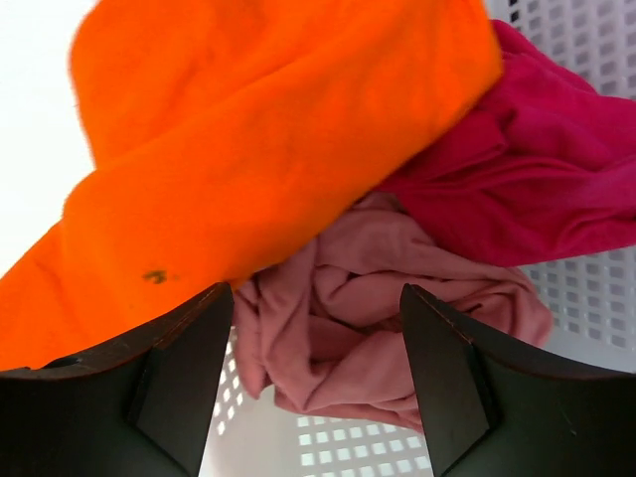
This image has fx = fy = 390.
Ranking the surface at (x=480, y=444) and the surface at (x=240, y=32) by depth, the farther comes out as the surface at (x=240, y=32).
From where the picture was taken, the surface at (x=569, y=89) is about 178 mm away.
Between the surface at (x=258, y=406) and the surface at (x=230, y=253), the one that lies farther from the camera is the surface at (x=258, y=406).
